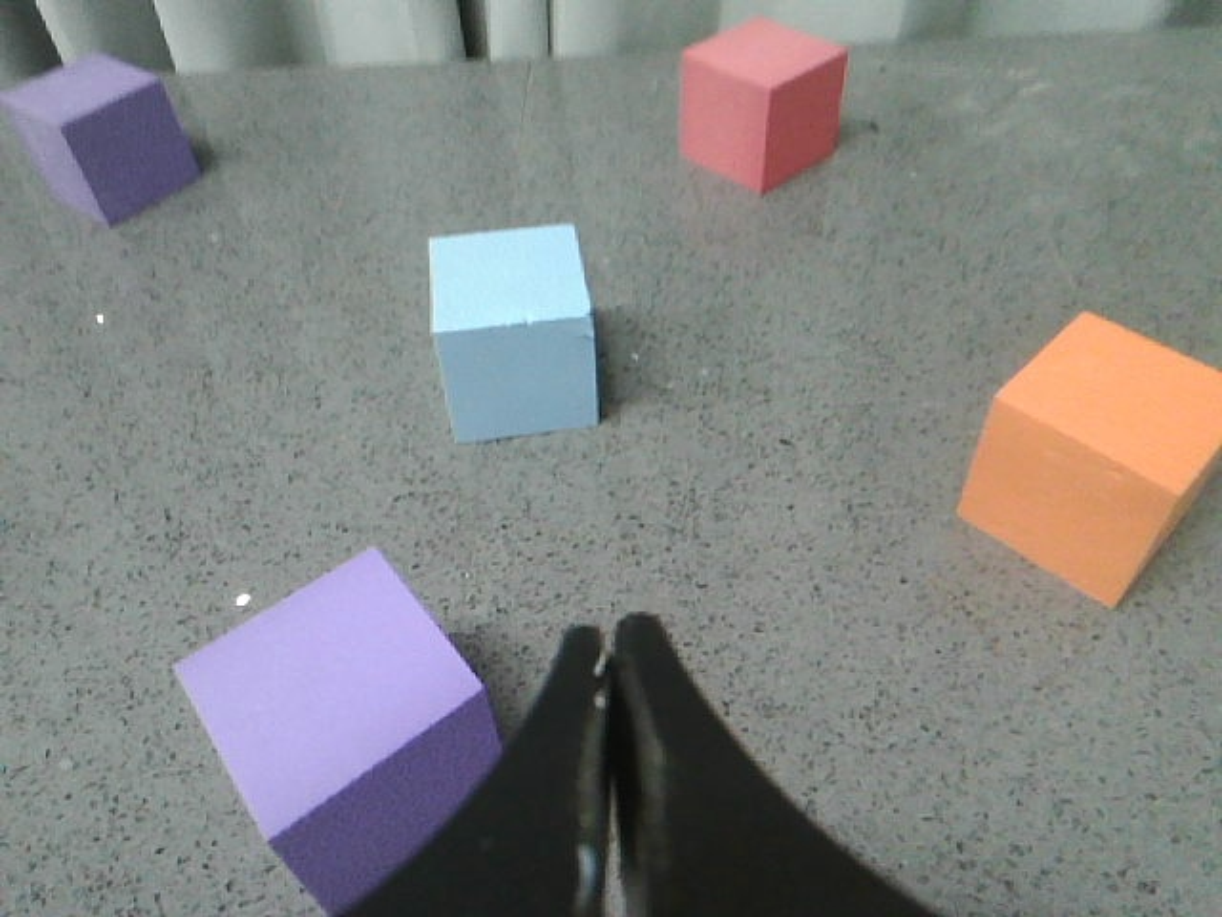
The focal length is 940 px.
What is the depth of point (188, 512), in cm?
36.6
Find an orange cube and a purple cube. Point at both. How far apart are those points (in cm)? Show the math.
Orange cube: at (1100, 440), depth ≈ 28.9 cm
Purple cube: at (346, 717), depth ≈ 23.9 cm
Offset in the image plane ≈ 22.7 cm
Depth offset = 28.9 - 23.9 = 5.0 cm
Total distance = sqrt(offset in the image plane^2 + depth offset^2) = sqrt(22.7^2 + 5.0^2) = 23.2 cm
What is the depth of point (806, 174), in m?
0.511
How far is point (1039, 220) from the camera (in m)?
0.473
